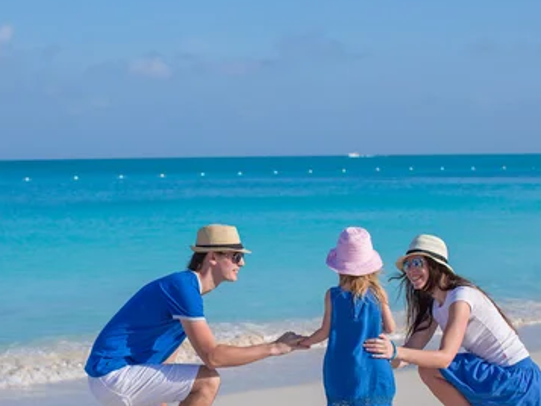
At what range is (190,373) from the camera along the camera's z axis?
15.3 ft

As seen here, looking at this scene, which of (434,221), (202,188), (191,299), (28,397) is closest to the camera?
(191,299)

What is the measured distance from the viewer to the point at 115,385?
4684 millimetres

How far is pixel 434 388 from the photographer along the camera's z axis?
5.15 m

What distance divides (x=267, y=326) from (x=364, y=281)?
19.5 ft

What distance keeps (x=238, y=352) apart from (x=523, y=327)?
19.5ft

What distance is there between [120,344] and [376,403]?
1228 millimetres

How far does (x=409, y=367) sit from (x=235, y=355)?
3.29m

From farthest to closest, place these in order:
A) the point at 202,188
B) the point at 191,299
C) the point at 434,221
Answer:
the point at 202,188 > the point at 434,221 > the point at 191,299

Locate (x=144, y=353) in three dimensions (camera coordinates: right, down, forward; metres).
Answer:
(-0.60, 0.71, 4.77)

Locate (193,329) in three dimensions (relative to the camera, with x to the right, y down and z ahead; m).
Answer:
(-0.35, 0.57, 4.54)

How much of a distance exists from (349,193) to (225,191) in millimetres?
7162

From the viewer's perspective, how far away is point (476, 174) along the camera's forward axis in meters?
78.5

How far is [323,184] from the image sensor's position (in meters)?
63.2

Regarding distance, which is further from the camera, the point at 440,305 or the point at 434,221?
the point at 434,221

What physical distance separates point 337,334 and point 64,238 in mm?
18610

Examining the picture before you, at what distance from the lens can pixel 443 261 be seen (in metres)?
5.09

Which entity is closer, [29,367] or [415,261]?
[415,261]

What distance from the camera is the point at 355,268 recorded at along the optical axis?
4609 millimetres

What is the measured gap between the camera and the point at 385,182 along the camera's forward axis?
64408 millimetres

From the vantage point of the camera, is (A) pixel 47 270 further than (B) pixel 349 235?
Yes

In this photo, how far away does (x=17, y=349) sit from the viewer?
9.22 m

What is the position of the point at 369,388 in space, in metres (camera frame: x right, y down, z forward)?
(0.45, 0.85, 4.61)
